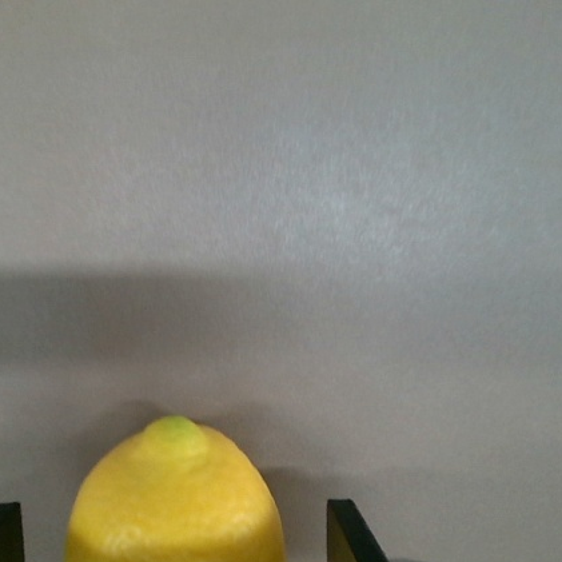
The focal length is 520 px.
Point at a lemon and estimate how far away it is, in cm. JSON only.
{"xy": [176, 550], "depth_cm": 12.8}
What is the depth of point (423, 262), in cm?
16.1
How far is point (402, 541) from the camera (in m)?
0.174
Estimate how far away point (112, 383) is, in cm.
16.7
